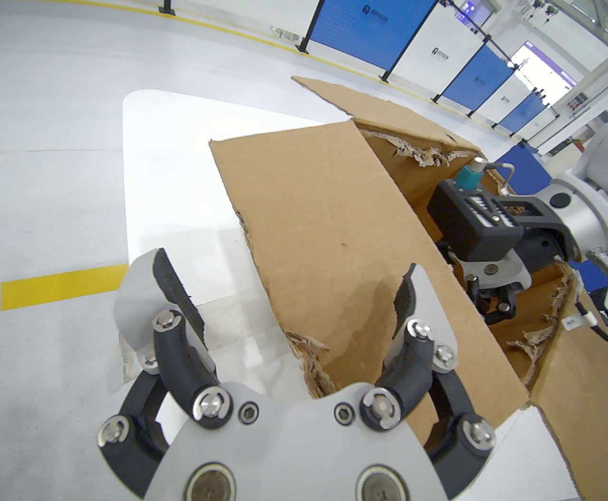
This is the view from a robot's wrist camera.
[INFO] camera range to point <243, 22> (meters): 2.18
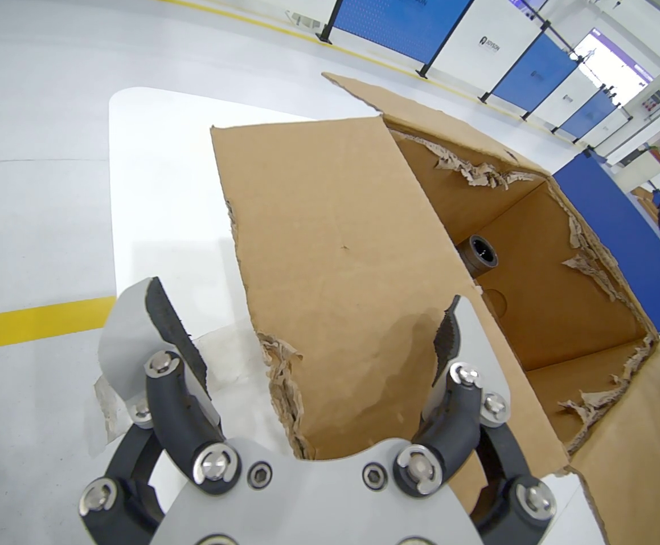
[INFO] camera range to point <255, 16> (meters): 2.30
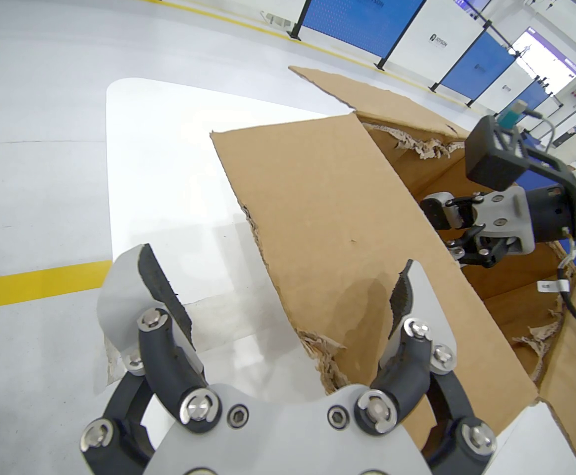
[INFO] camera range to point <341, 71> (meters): 2.72
